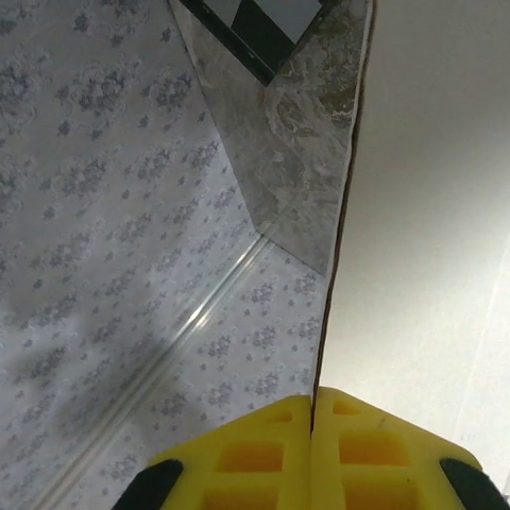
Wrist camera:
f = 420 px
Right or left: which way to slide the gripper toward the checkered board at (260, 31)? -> From what I can see, left.
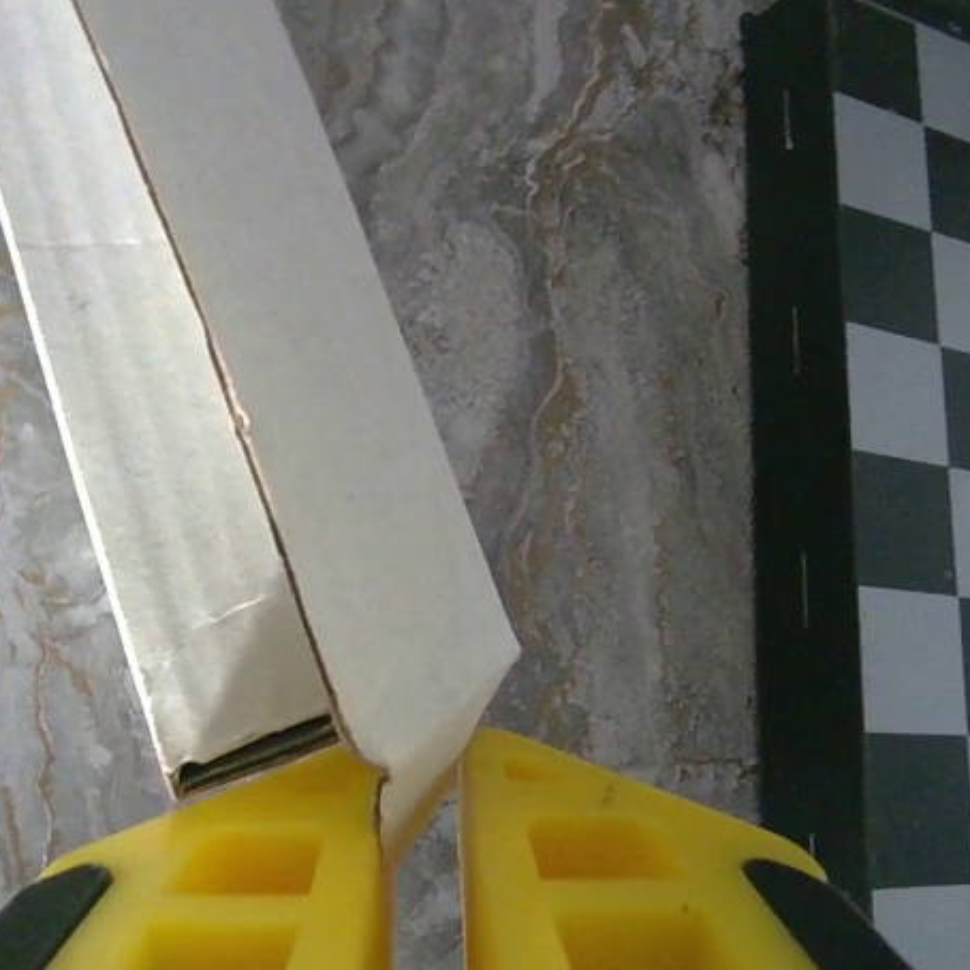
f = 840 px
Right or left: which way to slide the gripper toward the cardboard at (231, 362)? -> From what I can see, left.
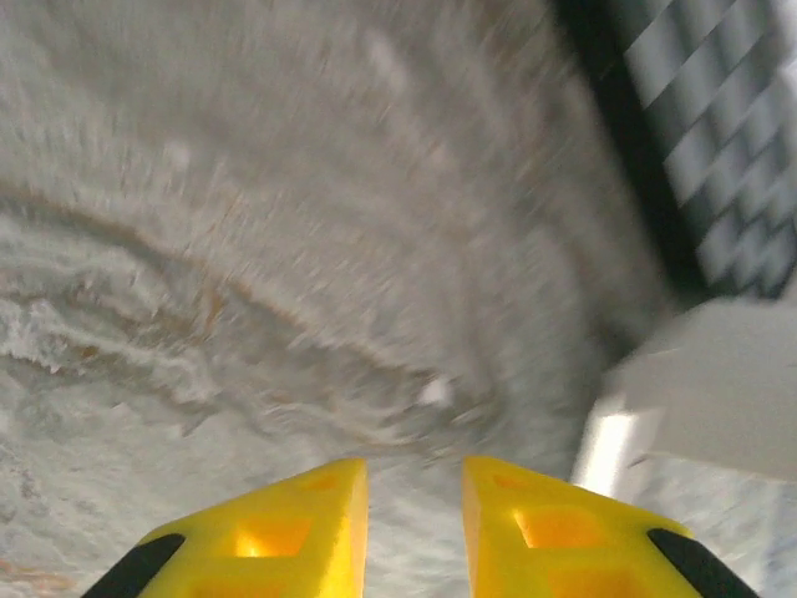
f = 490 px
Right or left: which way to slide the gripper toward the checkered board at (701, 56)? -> From what I can see, right.
